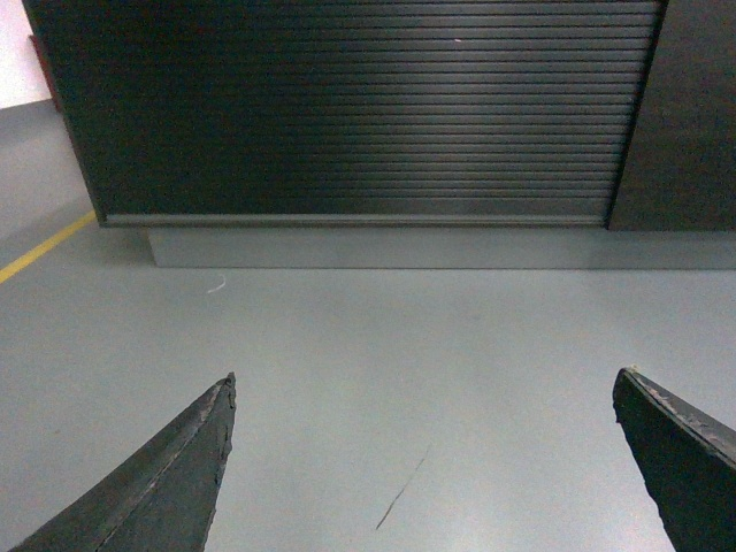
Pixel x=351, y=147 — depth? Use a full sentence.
Pixel x=351, y=147 appears at a camera distance of 110.9 cm.
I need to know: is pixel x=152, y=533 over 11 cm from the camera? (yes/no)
No
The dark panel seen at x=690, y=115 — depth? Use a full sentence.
As far as I can tell, the dark panel seen at x=690, y=115 is 101.5 cm from the camera.
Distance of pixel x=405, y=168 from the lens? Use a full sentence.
Pixel x=405, y=168 is at a depth of 112.7 cm.
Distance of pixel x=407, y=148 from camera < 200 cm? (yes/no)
Yes
